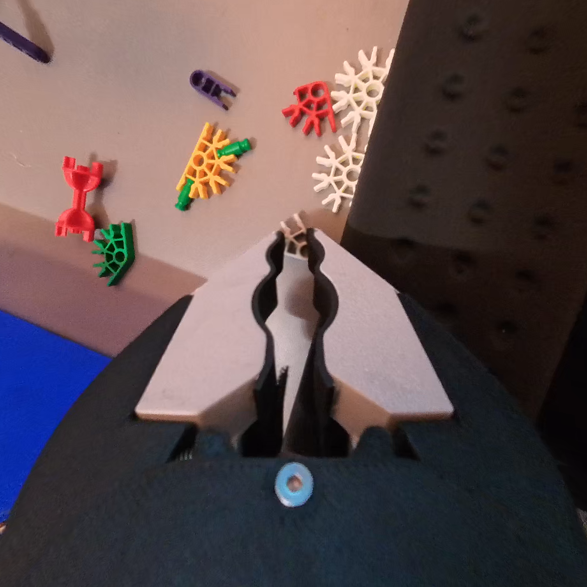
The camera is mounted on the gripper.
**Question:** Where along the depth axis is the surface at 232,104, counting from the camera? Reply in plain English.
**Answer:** Seen from the camera, the surface at 232,104 lies at a depth of 15.3 centimetres.

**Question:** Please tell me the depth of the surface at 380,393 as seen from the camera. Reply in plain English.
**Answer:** The image puts the surface at 380,393 at a depth of 6.9 centimetres.

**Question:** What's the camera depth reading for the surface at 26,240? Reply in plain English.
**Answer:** In this image, the depth of the surface at 26,240 is roughly 19.4 centimetres.

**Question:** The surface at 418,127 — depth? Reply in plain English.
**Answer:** From the viewpoint of this photo, the surface at 418,127 is 11.9 centimetres away.

